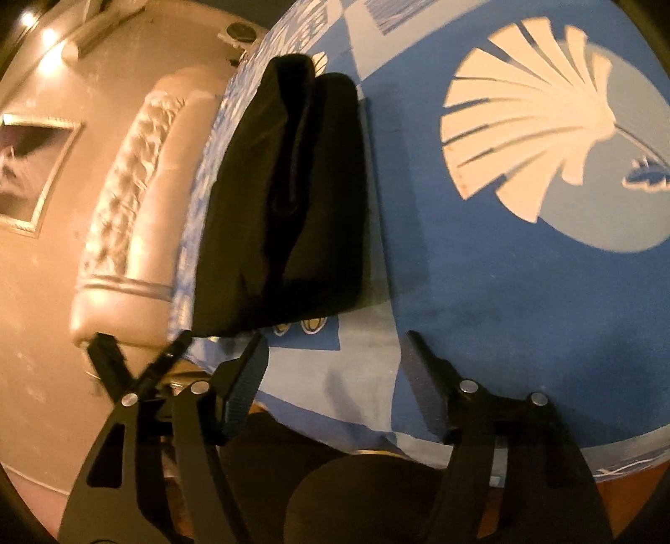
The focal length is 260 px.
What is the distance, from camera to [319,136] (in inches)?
4.95

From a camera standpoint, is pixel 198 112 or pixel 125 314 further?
pixel 198 112

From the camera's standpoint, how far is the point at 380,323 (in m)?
0.128

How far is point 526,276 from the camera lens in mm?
75

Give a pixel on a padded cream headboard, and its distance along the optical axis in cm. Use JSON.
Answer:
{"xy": [125, 201], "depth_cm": 94.5}

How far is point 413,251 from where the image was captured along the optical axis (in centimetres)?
11.9

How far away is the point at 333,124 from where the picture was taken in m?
0.129

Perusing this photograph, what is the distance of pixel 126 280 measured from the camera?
0.862 m

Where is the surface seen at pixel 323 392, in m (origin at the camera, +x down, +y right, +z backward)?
(0.078, -0.008, -0.152)

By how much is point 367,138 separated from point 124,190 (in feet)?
4.603

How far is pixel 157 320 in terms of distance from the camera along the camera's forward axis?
2.968 feet

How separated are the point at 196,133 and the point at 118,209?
61.1cm

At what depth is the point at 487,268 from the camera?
0.089 meters

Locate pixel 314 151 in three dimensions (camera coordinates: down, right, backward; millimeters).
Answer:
(-61, -11, -123)

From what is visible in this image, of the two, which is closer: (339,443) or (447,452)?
(447,452)

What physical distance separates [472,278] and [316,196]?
7.7 centimetres

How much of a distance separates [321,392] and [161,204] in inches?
49.99
